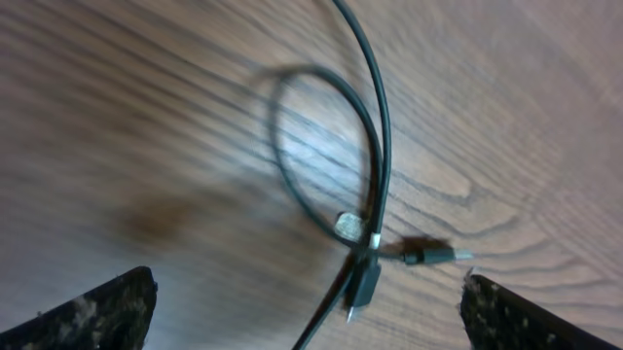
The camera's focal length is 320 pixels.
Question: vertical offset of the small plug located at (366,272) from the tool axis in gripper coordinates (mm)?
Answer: down: 29

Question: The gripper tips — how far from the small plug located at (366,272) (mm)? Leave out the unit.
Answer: 53

